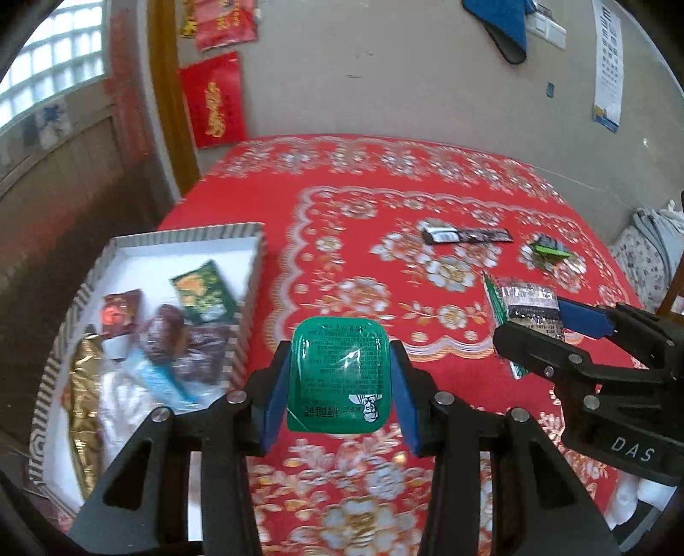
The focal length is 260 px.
Q1. Work out how far the point at (260, 351) is from the point at (445, 176).
A: 835 millimeters
B: 439 millimeters
A1. B

Q2. Estimate depth: the point at (396, 439).
A: 78 millimeters
B: 159 millimeters
A2. B

Q3. Is the point at (265, 354) further away from the camera than the point at (391, 345)?
A: No
B: Yes
A3. B

Q4. please estimate depth for the point at (260, 351)
A: 97 millimeters
B: 436 millimeters
C: 206 millimeters
A4. C

Q5. What distance is the point at (260, 75) from the camera at?
A: 471 millimeters
B: 1550 millimeters
C: 2810 millimeters
D: 854 millimeters
A5. A

Q6. In this image, which is closer: the point at (445, 176) or the point at (251, 202)?
A: the point at (445, 176)
B: the point at (251, 202)
A6. B

